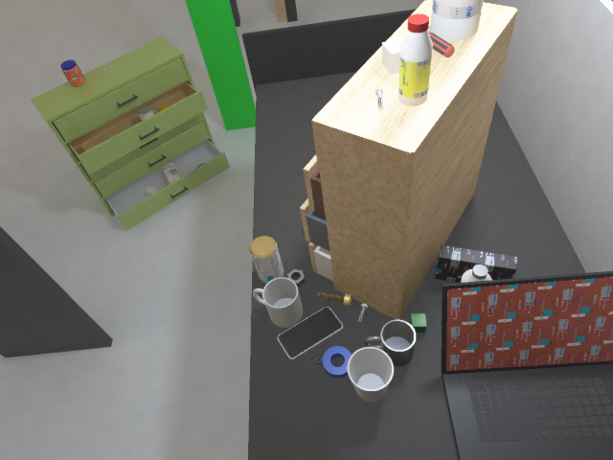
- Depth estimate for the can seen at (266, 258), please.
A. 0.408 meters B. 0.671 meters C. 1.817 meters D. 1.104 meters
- D. 1.104 meters
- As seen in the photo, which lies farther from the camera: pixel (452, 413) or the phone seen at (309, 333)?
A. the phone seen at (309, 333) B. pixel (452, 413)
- A. the phone seen at (309, 333)
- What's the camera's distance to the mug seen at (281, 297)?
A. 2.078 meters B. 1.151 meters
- B. 1.151 meters
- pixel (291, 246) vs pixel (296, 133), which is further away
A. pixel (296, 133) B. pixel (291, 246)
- A. pixel (296, 133)
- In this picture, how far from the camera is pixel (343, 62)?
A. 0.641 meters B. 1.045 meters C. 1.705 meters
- C. 1.705 meters
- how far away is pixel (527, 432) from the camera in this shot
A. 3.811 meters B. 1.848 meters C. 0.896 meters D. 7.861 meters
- C. 0.896 meters
